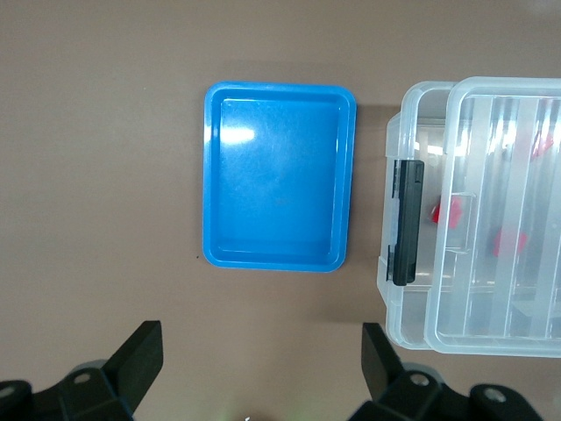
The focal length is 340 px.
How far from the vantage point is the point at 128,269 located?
0.666 meters

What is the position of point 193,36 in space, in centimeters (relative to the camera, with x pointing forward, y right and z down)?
(59.6, -15.9, -31.4)

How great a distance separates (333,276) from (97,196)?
1.570ft

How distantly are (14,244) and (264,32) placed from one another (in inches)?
24.53

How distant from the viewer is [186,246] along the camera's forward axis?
0.658 metres

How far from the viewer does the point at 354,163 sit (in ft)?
2.070

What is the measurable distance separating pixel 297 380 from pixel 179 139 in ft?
1.765

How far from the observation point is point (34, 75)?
23.90 inches

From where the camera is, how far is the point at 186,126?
62.1 centimetres

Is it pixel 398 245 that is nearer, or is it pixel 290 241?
pixel 398 245

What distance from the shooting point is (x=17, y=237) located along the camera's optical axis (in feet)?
2.149

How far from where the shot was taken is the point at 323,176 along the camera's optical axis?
63.4 cm

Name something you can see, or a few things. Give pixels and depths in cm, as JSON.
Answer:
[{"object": "latch", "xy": [405, 222], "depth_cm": 46.9}, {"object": "tray", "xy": [279, 180], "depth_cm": 63.5}]

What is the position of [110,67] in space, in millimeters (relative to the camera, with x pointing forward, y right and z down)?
(605, -311, -263)

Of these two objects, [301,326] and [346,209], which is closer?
[346,209]

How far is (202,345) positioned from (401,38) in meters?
0.696

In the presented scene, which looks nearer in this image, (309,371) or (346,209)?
(346,209)

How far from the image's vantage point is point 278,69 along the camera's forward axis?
0.605 m
